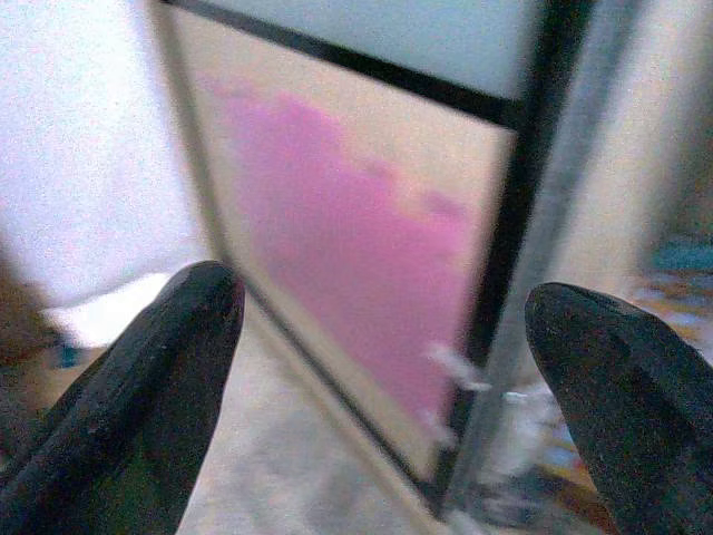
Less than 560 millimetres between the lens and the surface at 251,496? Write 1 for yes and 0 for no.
0
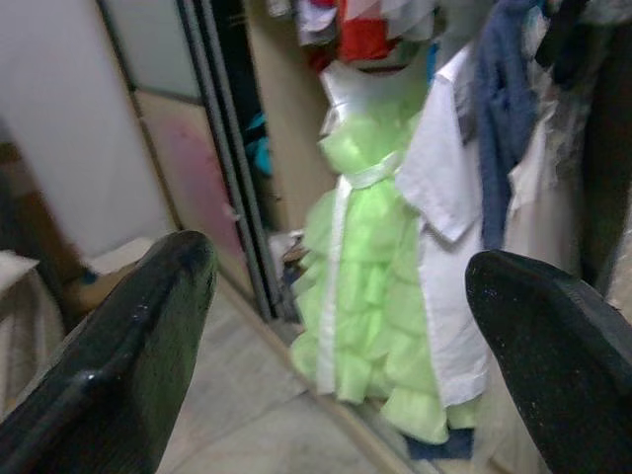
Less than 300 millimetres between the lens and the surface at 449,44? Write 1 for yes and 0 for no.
0
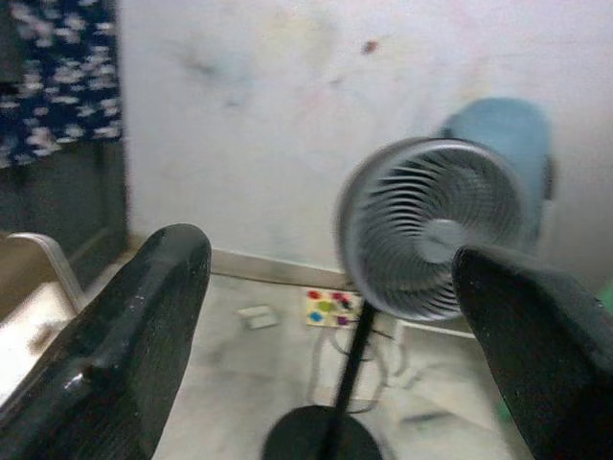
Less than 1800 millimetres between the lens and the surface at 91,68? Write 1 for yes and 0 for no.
1
